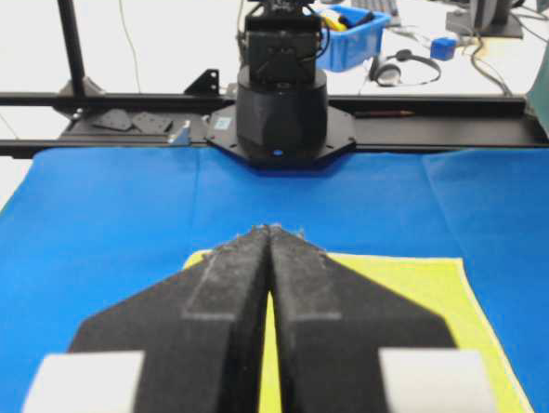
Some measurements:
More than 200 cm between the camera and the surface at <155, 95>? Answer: No.
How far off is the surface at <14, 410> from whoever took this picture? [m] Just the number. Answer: 0.461
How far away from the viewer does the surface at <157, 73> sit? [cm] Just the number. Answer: 115.8
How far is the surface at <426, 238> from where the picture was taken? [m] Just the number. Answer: 0.675
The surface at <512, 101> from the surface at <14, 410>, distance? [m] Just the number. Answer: 0.862
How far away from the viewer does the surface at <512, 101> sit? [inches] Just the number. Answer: 39.2
